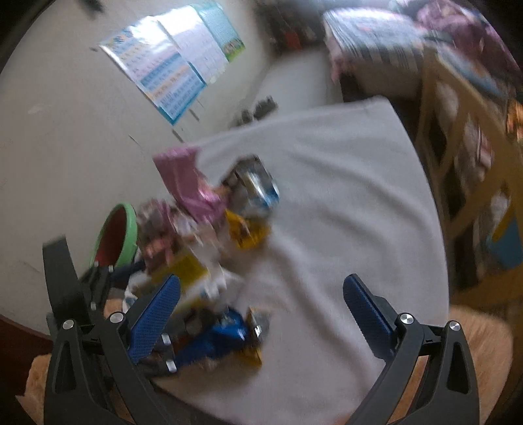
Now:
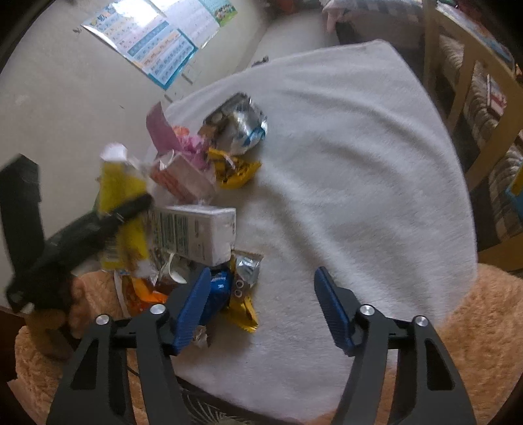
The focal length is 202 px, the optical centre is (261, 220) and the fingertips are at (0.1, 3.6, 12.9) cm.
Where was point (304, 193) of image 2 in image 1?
[307, 257]
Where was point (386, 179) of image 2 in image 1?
[377, 248]
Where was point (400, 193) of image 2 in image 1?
[389, 260]
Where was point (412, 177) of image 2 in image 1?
[399, 246]
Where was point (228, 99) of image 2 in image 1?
[242, 160]
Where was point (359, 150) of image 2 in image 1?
[357, 221]
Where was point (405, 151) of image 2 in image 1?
[395, 222]
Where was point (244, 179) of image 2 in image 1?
[255, 242]
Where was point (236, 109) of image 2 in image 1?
[250, 172]
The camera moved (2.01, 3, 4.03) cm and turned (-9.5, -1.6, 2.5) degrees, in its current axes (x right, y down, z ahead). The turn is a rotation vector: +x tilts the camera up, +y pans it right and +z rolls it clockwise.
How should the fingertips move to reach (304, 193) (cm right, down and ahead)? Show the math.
Same point in image 1: (307, 257)
Lens distortion: too large to triangulate
Estimated depth ≈ 19.4 cm
Right of the camera = (x - centre x) × depth / focal length = (304 - 261) × 19.4 / 202 = 4.1 cm
Down from the camera = (y - centre y) × depth / focal length = (193 - 220) × 19.4 / 202 = -2.6 cm
From the fingertips = (right, down, depth) - fingertips = (4.1, -2.6, 19.4) - (0.1, 3.6, 12.9) = (4.0, -6.2, 6.5) cm
Between the fingers? no
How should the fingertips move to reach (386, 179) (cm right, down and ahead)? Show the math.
Same point in image 1: (377, 248)
Lens distortion: too large to triangulate
Estimated depth ≈ 15.9 cm
Right of the camera ≈ 11.7 cm
Down from the camera ≈ -3.8 cm
From the fingertips = (right, down, depth) - fingertips = (11.7, -3.8, 15.9) - (0.1, 3.6, 12.9) = (11.6, -7.4, 3.0) cm
Between the fingers? no
